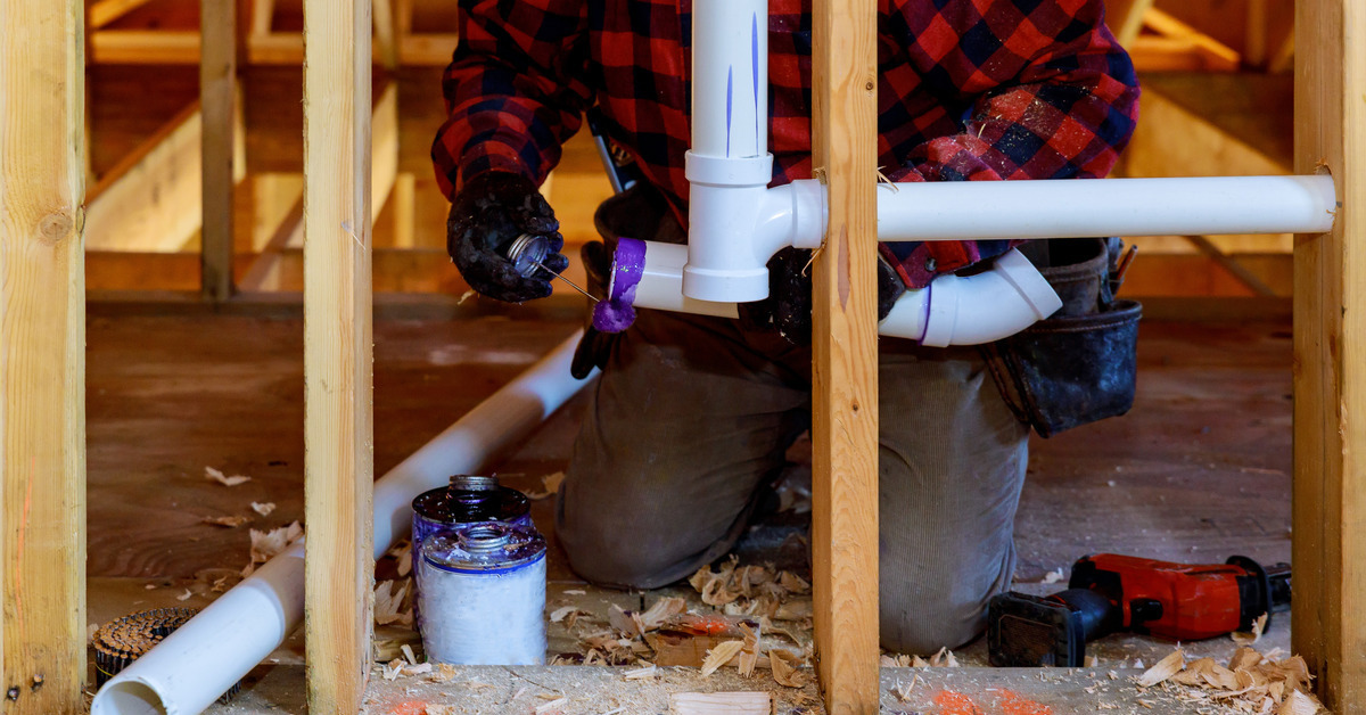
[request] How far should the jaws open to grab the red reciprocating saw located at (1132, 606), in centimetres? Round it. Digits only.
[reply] 7
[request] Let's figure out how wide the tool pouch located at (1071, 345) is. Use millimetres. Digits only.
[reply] 206
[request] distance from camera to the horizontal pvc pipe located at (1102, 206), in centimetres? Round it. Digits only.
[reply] 147
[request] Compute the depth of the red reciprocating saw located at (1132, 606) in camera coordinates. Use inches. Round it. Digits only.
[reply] 71
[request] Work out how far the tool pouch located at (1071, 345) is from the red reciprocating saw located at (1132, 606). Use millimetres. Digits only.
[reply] 267
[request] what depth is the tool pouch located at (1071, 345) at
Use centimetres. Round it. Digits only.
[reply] 189
